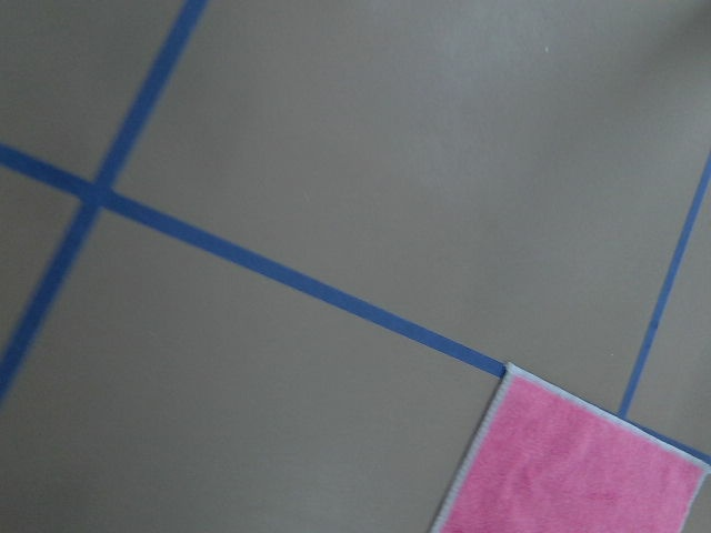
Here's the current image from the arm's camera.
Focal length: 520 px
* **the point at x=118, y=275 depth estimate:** 25.9 centimeters
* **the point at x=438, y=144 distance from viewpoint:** 32.1 centimeters
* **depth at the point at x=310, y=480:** 30.6 centimeters
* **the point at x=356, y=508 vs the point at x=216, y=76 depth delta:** 4.9 centimeters
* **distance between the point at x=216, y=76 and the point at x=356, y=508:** 26.4 centimeters
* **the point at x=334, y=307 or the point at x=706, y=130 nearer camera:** the point at x=334, y=307
